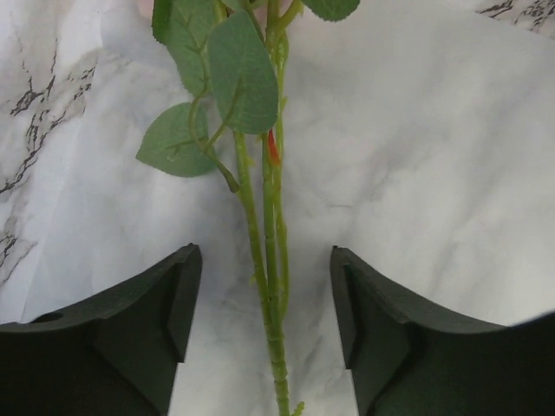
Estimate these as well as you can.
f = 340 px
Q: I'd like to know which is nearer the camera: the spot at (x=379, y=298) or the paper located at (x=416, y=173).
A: the spot at (x=379, y=298)
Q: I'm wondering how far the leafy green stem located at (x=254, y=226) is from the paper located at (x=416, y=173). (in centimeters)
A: 7.7 cm
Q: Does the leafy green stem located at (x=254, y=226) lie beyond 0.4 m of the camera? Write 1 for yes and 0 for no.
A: 0
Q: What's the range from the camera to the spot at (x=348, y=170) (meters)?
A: 0.151 m
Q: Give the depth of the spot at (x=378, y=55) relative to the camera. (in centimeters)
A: 14.4 cm
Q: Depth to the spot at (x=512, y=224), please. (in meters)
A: 0.158 m
